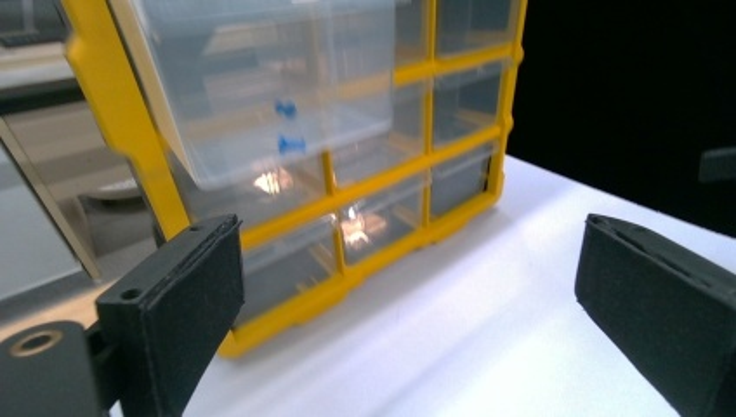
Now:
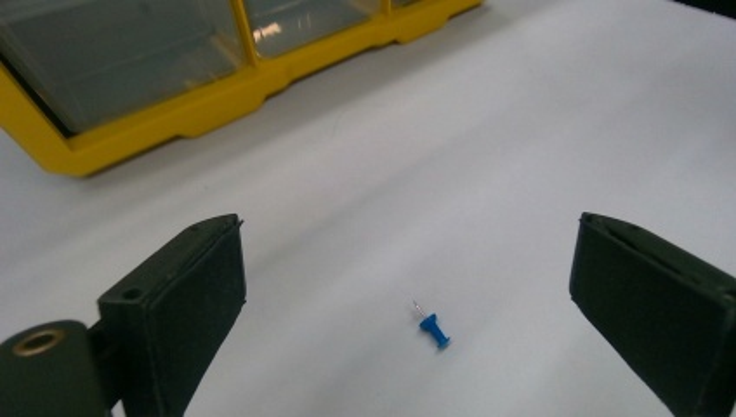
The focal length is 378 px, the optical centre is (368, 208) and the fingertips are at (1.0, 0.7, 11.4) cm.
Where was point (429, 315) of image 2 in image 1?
out of view
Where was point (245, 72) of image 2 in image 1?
[336, 277]
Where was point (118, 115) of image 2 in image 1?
[260, 314]
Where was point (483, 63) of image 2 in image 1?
[496, 258]
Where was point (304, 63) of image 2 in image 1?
[374, 267]
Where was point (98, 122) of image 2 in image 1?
[246, 320]
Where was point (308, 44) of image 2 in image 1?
[375, 253]
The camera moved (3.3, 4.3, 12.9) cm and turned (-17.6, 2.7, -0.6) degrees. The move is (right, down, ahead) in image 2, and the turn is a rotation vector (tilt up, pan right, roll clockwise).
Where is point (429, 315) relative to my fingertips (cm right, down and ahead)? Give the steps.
Same point in image 1: out of view, so can't triangulate
Depth by eye ~ 17.3 cm
Right of the camera = (x - centre x) * depth / focal length = (429 - 368) * 17.3 / 378 = 2.8 cm
Down from the camera = (y - centre y) * depth / focal length = (315 - 208) * 17.3 / 378 = 4.9 cm
From the fingertips = (right, down, depth) - fingertips = (2.8, 4.9, 17.3) - (1.0, 0.7, 11.4) = (1.8, 4.2, 5.9) cm
Between the fingers? no
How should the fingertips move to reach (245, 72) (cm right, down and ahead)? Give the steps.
Same point in image 1: (336, 277)
Lens distortion: small
Without the rotation = (336, 277) rotated by (17.6, -2.7, 0.6) degrees = (318, 159)
Parallax in y = 159 - 72 = 87 px
Pixels from centre = 159 - 208 = -49 px
Depth = (focal length * move down - pixels from centre * move ahead) / parallax = (378 * 4.3 - (-49) * 12.9) / 87 = (1625.4 - (-632.1)) / 87 = 2257.5 / 87 = 25.9 cm
Right of the camera ~ -8.5 cm
Down from the camera ~ -9.5 cm
From the fingertips = (right, down, depth) - fingertips = (-8.5, -9.5, 25.9) - (1.0, 0.7, 11.4) = (-9.5, -10.2, 14.5) cm
Between the fingers? no
